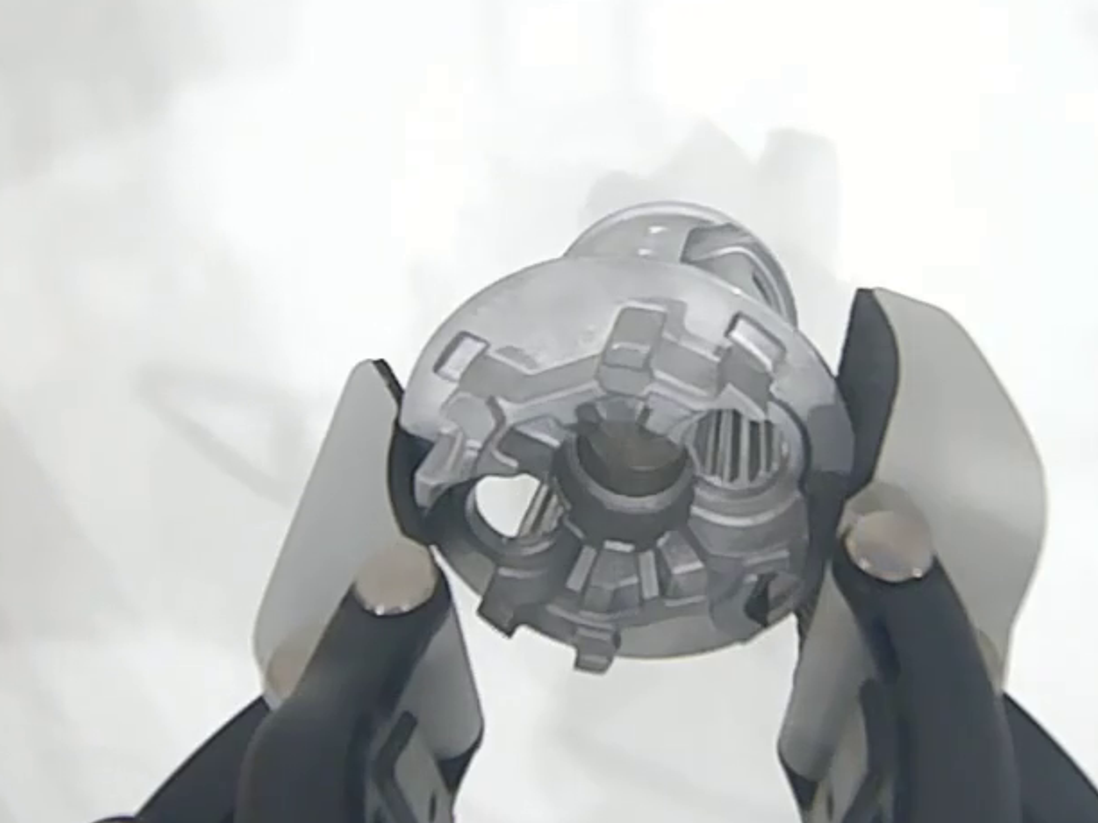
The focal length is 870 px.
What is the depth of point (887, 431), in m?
0.10
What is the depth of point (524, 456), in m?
0.11
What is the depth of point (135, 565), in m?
0.23
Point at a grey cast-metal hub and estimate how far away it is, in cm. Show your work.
Position in the image: (648, 379)
Opposite edges: (538, 264), (728, 644)
Size in pixels = sqrt((728 - 538)^2 + (644 - 264)^2) = 425 px
True size ≈ 5.2 cm
Depth = focal length * true size / size in pixels = 870 * 5.2 / 425 = 10.6 cm
